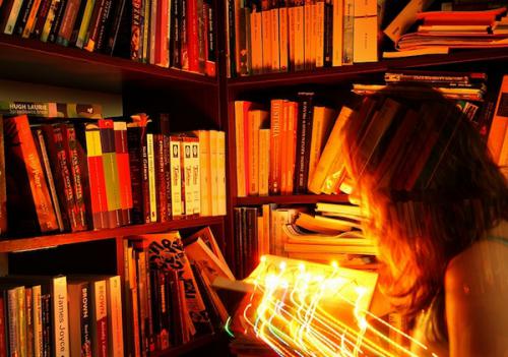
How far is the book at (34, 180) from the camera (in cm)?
148.6
